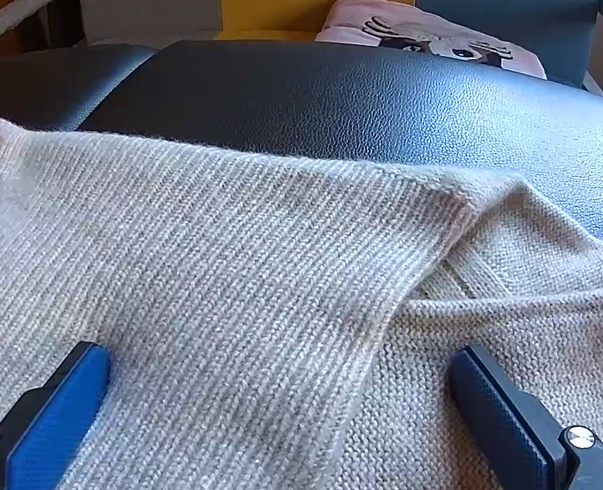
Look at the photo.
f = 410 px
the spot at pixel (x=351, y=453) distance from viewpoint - 94 millimetres.
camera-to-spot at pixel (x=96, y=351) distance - 100 millimetres.
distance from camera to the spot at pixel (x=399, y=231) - 135 millimetres.
